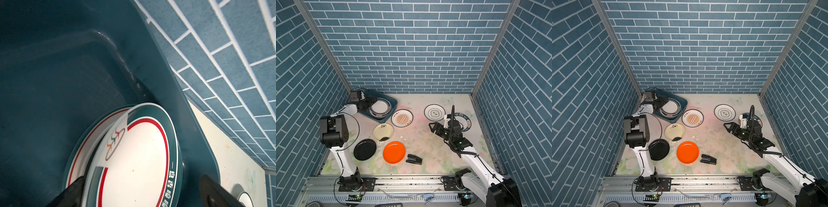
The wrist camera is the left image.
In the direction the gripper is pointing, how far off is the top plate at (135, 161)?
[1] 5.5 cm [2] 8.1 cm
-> [1]
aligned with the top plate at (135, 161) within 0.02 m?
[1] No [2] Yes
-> [1]
